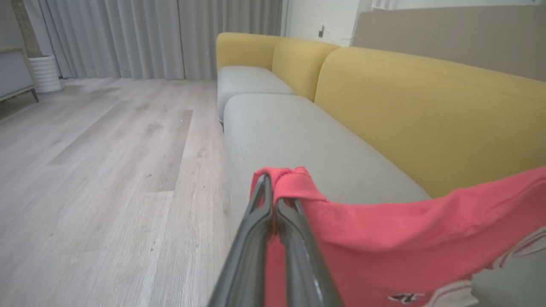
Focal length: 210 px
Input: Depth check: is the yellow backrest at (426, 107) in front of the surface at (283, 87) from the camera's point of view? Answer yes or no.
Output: yes
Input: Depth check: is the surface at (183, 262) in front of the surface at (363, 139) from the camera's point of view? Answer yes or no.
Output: yes
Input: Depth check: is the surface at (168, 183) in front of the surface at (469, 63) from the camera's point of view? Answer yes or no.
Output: no
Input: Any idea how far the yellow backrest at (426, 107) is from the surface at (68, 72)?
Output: That's roughly 405.7 cm.
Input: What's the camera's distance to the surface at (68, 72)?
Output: 272.7 cm from the camera.
